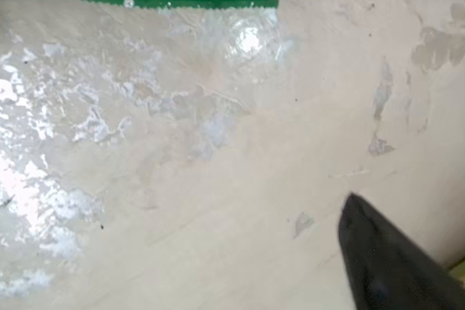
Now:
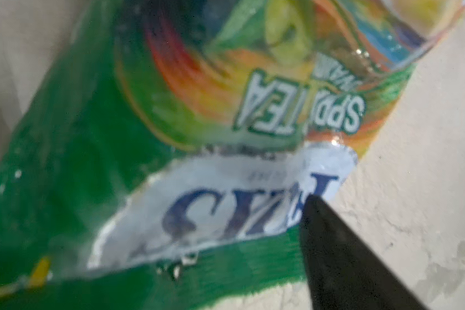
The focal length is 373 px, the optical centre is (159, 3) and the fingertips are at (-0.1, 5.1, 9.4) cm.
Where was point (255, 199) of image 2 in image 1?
out of view
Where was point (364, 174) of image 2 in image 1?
out of view
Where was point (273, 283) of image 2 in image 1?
[233, 4]
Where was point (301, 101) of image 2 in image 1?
out of view
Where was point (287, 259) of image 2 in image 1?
out of view
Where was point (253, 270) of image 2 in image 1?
out of view
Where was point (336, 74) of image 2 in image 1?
out of view
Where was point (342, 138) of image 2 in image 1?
out of view
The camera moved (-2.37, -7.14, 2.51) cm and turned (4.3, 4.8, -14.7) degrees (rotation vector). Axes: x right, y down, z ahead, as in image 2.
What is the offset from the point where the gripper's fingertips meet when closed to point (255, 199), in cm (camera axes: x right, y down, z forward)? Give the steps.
Same point in image 1: out of view, so can't triangulate
Depth ≈ 8.3 cm
Right of the camera ≈ 2.2 cm
Down from the camera ≈ 4.1 cm
Offset = (right, down, depth) − fingertips = (2.2, 4.1, 8.3) − (-0.1, 5.1, 9.4) = (2.3, -1.0, -1.1) cm
Between the fingers? maybe
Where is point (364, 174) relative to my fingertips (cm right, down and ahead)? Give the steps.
Same point in image 1: out of view, so can't triangulate
Depth ≈ 16.3 cm
Right of the camera ≈ 9.1 cm
Down from the camera ≈ 7.0 cm
Offset = (right, down, depth) − fingertips = (9.1, 7.0, 16.3) − (-0.1, 5.1, 9.4) = (9.2, 1.9, 6.9) cm
Between the fingers? no
